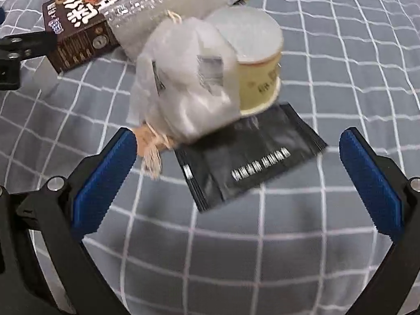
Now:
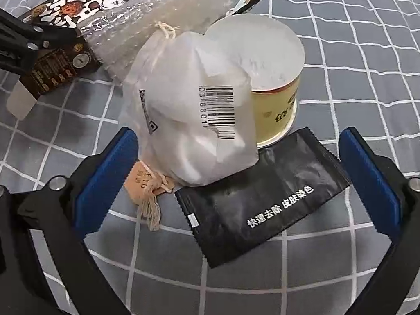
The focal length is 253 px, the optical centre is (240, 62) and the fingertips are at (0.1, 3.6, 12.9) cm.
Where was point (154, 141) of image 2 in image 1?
[161, 102]
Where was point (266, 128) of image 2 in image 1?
[251, 96]
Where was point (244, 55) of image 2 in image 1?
[234, 37]
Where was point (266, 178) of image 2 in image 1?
[250, 141]
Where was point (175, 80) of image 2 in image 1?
[180, 52]
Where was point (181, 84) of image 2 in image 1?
[184, 55]
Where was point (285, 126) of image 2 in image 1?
[268, 99]
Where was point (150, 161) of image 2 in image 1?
[156, 122]
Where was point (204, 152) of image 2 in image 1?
[199, 106]
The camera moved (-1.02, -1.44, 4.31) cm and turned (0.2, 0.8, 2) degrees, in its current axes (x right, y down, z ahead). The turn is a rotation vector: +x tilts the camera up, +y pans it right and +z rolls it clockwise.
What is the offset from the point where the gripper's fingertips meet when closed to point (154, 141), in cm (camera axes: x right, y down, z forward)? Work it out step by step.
In image 1: (161, 102)
Lens distortion: too large to triangulate
Depth by eye ≈ 13.4 cm
Right of the camera ≈ -4.9 cm
Down from the camera ≈ 4.6 cm
Offset = (right, down, depth) - fingertips = (-4.9, 4.6, 13.4) - (0.1, 3.6, 12.9) = (-5.0, 1.0, 0.5) cm
Between the fingers? no
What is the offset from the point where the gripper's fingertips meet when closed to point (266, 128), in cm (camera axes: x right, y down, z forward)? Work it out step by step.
In image 1: (251, 96)
Lens distortion: small
Corrected for the turn = (251, 96) rotated by (-0.2, -0.8, -2) degrees = (249, 97)
Parallax in y = 97 - 128 = -31 px
Pixels from centre = 97 - 62 = 35 px
Depth = (focal length * move down - pixels from centre * move ahead) / parallax = (253 * (-1.44) - 35 * 4.31) / (-31) = (-364.32 - 150.85) / (-31) = -515.17 / (-31) = 16.6 cm
Right of the camera = (x - centre x) * depth / focal length = (266 - 240) * 16.6 / 253 = 1.7 cm
Down from the camera = (y - centre y) * depth / focal length = (128 - 62) * 16.6 / 253 = 4.3 cm
Offset = (right, down, depth) - fingertips = (1.7, 4.3, 16.6) - (0.1, 3.6, 12.9) = (1.6, 0.7, 3.7) cm
Between the fingers? no
